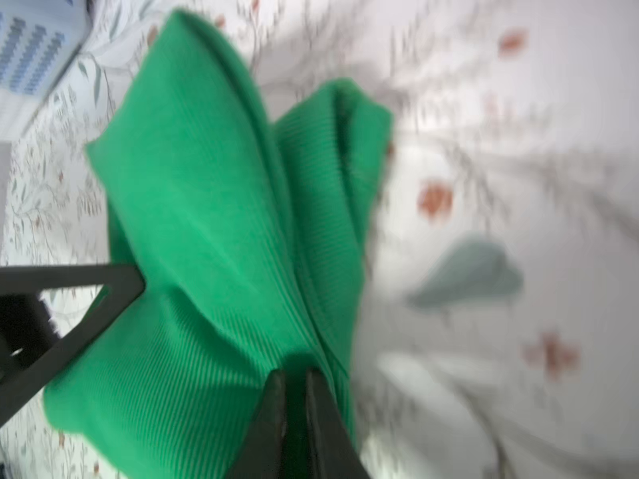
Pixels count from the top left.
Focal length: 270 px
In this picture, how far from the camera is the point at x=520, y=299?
It's 8.1 centimetres away.
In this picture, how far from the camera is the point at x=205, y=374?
It's 9.8 centimetres away.
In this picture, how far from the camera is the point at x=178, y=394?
It's 9.6 centimetres away.
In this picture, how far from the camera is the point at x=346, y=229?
It's 9.5 centimetres away.
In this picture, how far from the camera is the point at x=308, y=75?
It's 11.8 centimetres away.
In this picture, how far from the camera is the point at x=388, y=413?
It's 9.7 centimetres away.
